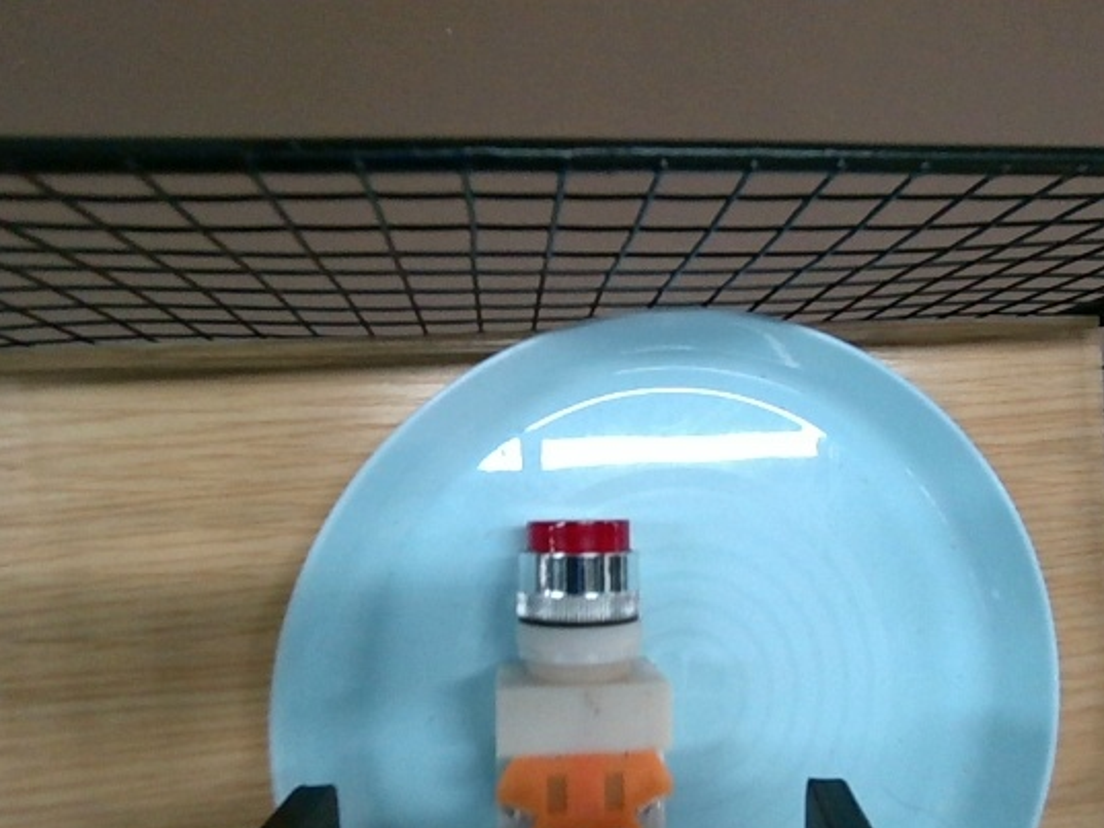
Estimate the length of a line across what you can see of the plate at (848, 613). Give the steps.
Actual size ≈ 20.3 cm
Opposite edges: (280, 647), (1053, 647)
Size in the image = 1053 - 280 = 773 px
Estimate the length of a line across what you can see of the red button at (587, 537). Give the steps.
Actual size ≈ 2.4 cm
Opposite edges: (527, 537), (628, 537)
Size in the image = 628 - 527 = 101 px
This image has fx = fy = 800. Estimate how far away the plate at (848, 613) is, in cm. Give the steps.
Depth = focal length * actual size / size in the image = 800 * 20.3 / 773 = 21.0 cm
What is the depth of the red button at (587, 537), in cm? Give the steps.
Depth = focal length * actual size / size in the image = 800 * 2.4 / 101 = 19.0 cm
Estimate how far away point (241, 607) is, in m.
0.20
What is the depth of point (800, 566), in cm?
22.6
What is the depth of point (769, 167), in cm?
13.4
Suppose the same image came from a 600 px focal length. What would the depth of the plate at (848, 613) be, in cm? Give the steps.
Depth = focal length * actual size / size in the image = 600 * 20.3 / 773 = 15.8 cm
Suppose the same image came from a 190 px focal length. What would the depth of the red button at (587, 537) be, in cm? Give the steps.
Depth = focal length * actual size / size in the image = 190 * 2.4 / 101 = 4.5 cm
